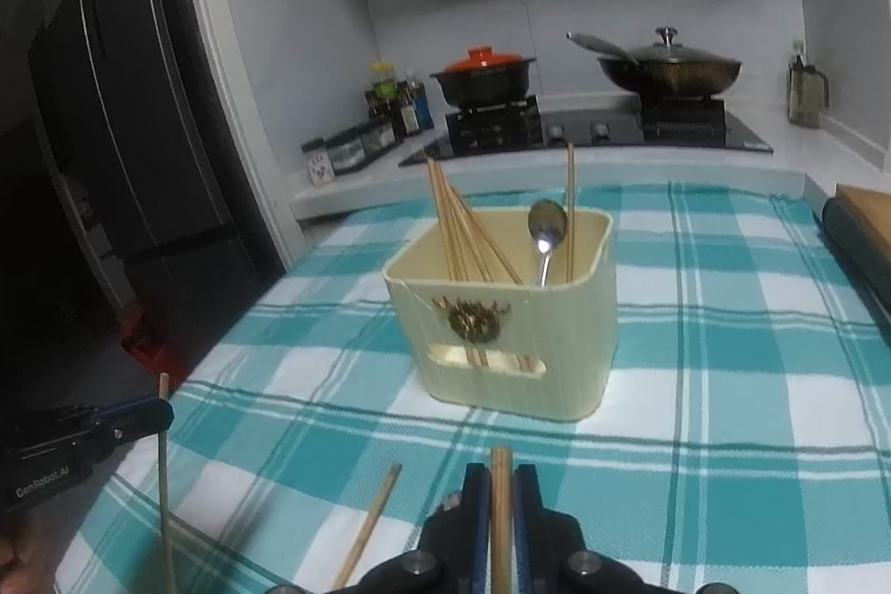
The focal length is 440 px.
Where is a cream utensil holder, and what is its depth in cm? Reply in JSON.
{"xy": [546, 341], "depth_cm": 28.8}
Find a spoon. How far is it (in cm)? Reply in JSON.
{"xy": [546, 215], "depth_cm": 34.5}
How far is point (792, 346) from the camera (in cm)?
34.3
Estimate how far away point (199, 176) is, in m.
0.794
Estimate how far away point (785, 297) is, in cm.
39.6
